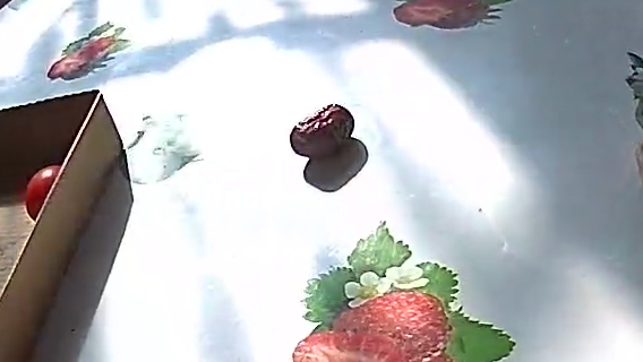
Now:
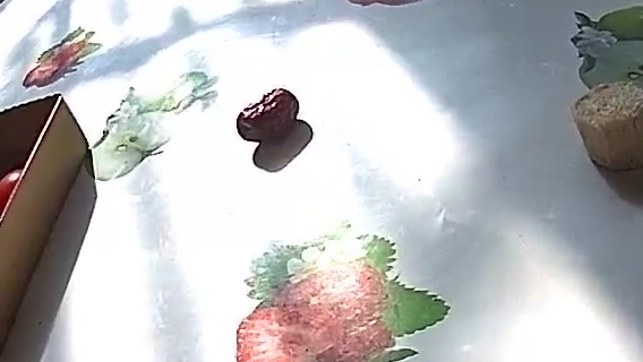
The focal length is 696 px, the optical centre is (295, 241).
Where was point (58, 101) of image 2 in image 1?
[96, 98]
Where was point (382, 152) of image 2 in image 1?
[439, 179]
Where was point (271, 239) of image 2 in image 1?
[327, 260]
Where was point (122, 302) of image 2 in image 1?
[165, 315]
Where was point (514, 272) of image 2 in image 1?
[579, 311]
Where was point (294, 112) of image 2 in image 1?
[349, 130]
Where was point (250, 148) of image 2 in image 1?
[302, 163]
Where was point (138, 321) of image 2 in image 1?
[183, 336]
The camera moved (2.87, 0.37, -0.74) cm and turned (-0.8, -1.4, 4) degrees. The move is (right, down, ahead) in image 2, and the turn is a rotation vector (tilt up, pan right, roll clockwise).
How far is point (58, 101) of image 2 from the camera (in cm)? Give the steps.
Match in image 1: (96, 98)
Lens distortion: too large to triangulate
Depth: about 35.8 cm
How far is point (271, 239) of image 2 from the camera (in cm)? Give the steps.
Match in image 1: (327, 260)
Lens distortion: small
Without the rotation = (327, 260) rotated by (0.8, 1.4, -4) degrees = (345, 247)
Disparity in x = 345 - 271 = 74 px
Pixels from centre = 345 - 295 = 50 px
Depth = (focal length * move right - pixels from centre * move ahead) / disparity = (696 * 2.87 - 50 * (-0.74)) / 74 = (1997.52 - (-37)) / 74 = 2034.52 / 74 = 27.5 cm
